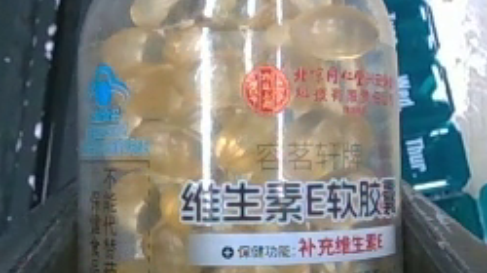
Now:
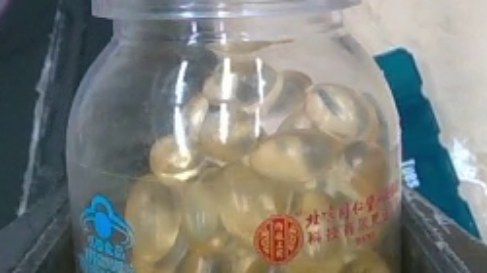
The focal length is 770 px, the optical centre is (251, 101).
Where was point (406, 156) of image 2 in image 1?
[387, 10]
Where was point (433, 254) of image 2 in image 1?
on the gripper
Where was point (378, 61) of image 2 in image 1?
out of view
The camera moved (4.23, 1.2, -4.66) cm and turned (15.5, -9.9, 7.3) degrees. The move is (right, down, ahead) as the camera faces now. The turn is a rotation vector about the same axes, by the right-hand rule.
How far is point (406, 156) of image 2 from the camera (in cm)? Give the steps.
Same point in image 1: (387, 10)
Lens distortion: small
With the camera's turn undone = (387, 10) rotated by (-15.5, 9.9, -7.3) degrees = (531, 194)
Disparity in x = 531 - 406 = 125 px
Pixels from centre = 531 - 251 = 280 px
Depth = (focal length × move right - pixels from centre × move ahead) / disparity = (770 × 4.23 - 280 × (-4.66)) / 125 = (3257.1 - (-1304.8)) / 125 = 4561.9 / 125 = 36.5 cm
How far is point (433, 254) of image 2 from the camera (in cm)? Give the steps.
Same point in image 1: it moves with the camera, so can't triangulate
Depth by eye ≈ 10.5 cm
